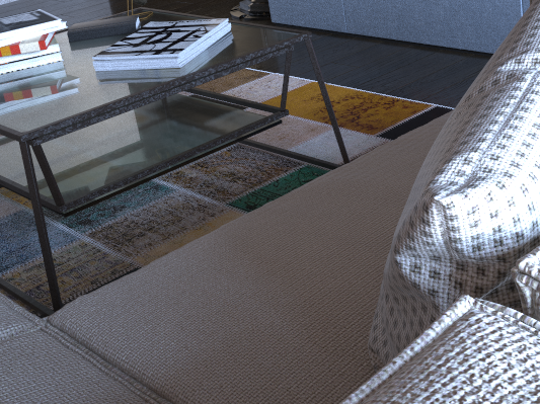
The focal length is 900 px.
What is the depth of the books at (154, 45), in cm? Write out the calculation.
Opposite edges: (93, 64), (230, 23)
Real span ~ 34.9 cm
Span in the image = sqrt((230 - 93)**2 + (64 - 23)**2) = 143 px
Depth = focal length * real span / span in the image = 900 * 34.9 / 143 = 219.7 cm
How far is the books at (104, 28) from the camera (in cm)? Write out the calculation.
Opposite edges: (67, 32), (141, 22)
Real span ~ 20.3 cm
Span in the image = sqrt((141 - 67)**2 + (32 - 22)**2) = 75 px
Depth = focal length * real span / span in the image = 900 * 20.3 / 75 = 243.6 cm
